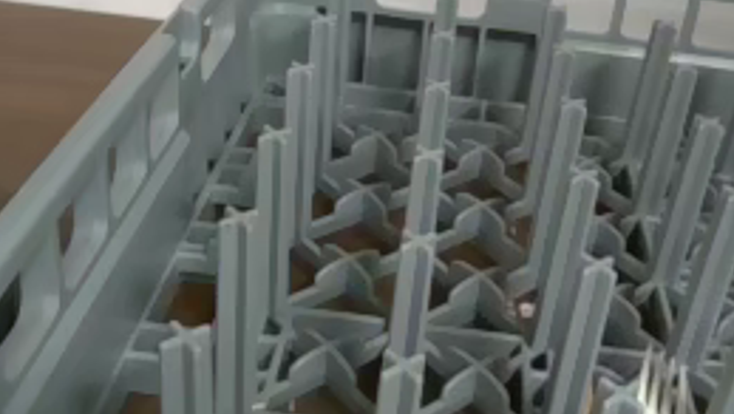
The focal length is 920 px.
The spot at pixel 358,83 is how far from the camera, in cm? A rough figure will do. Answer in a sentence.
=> In camera coordinates, the spot at pixel 358,83 has a depth of 50 centimetres.
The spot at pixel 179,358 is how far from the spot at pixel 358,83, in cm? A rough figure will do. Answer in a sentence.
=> The Euclidean distance from the spot at pixel 358,83 to the spot at pixel 179,358 measures 27 centimetres.
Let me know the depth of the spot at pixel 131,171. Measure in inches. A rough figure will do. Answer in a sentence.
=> The depth of the spot at pixel 131,171 is 13 inches.
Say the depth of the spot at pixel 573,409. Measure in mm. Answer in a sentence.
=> The estimated depth of the spot at pixel 573,409 from the camera is 291 millimetres.
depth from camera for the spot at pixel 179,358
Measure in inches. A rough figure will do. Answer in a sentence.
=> The camera sees the spot at pixel 179,358 at a depth of 10 inches.
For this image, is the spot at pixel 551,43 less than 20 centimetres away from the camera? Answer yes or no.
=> no
